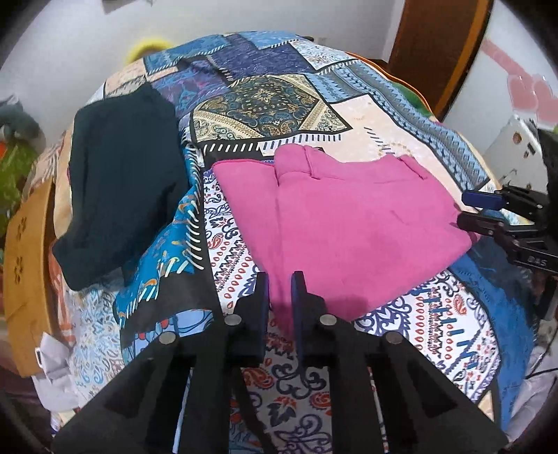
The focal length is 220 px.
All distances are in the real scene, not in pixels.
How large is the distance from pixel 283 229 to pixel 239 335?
0.316 ft

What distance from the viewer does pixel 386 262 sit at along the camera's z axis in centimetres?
14.1

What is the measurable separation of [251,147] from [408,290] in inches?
9.25

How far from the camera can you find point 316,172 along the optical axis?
20.4 cm

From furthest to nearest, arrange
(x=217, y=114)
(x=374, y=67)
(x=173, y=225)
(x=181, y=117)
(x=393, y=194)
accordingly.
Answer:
(x=374, y=67) > (x=181, y=117) > (x=217, y=114) > (x=393, y=194) > (x=173, y=225)

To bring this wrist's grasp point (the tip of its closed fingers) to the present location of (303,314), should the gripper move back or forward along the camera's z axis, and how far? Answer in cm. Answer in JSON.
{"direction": "back", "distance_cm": 4.7}

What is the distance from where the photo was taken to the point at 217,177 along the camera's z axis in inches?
8.17

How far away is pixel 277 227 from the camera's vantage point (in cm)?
16.1

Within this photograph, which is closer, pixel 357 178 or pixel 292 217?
pixel 292 217

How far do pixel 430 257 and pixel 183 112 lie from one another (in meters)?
0.423

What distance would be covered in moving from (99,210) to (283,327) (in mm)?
270

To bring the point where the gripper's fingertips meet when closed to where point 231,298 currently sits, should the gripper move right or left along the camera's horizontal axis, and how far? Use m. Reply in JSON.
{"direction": "left", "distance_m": 0.031}

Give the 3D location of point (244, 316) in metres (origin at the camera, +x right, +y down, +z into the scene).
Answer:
(-0.014, 0.038, 0.082)

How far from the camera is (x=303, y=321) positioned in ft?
0.260

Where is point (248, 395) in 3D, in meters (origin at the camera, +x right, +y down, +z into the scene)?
(-0.016, 0.087, 0.083)

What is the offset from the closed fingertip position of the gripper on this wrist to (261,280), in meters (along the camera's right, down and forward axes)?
(-0.009, -0.006, -0.021)

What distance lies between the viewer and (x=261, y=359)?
64 mm

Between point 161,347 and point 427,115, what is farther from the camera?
point 427,115

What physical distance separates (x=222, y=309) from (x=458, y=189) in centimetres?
33.0

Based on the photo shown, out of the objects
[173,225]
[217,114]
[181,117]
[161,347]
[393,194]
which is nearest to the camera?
[161,347]

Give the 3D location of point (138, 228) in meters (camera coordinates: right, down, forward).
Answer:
(-0.157, 0.003, 0.201)

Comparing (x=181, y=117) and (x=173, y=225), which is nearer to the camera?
(x=173, y=225)

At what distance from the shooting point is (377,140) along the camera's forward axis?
29.6 cm

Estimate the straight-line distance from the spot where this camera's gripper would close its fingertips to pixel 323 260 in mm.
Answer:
34

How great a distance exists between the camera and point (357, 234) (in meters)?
0.156

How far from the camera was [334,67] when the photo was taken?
0.388m

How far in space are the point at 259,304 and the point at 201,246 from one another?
0.310ft
